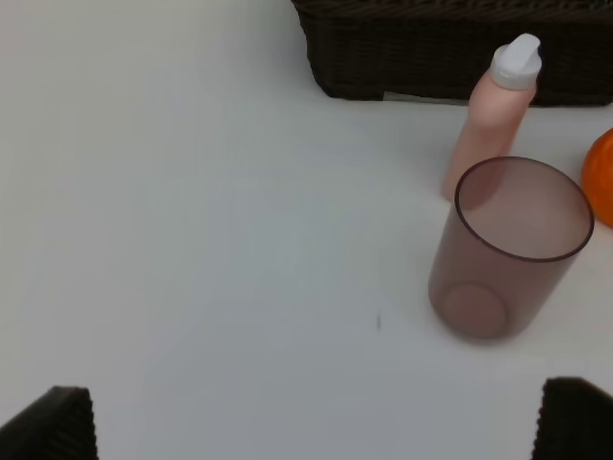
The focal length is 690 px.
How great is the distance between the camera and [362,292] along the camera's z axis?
42.9 centimetres

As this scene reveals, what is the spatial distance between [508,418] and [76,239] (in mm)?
282

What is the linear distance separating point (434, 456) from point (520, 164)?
6.38 inches

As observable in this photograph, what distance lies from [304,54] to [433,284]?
0.239 meters

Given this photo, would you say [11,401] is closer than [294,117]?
Yes

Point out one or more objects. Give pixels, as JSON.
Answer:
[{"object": "purple cup", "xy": [509, 248]}]

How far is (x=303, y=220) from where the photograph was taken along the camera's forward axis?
1.505 ft

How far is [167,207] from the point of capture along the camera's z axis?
1.500 ft

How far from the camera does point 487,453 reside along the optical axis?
1.224 ft

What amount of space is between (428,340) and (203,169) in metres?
0.193

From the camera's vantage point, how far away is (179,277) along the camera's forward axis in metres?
0.426

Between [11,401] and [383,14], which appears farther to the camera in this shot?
[383,14]

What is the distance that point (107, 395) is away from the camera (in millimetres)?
378

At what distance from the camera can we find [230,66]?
542 millimetres

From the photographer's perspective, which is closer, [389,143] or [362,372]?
[362,372]

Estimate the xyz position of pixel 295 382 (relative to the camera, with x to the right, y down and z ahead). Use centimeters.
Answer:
(-0.6, 8.7, 39.0)

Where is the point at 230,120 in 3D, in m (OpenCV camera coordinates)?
(-0.056, -0.081, 0.508)

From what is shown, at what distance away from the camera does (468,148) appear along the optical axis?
0.442m
